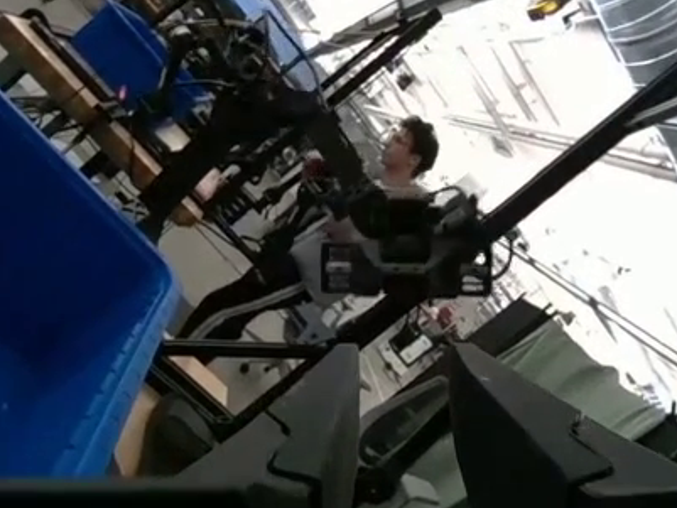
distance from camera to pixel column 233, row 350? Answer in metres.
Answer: 0.852 m
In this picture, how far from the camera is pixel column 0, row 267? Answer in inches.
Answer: 24.2 in
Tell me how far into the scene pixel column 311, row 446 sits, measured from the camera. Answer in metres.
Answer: 0.065 m
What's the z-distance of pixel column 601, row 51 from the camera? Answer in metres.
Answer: 3.148 m
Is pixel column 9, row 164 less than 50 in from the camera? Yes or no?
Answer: yes
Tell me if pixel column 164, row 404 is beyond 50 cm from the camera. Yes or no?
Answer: yes
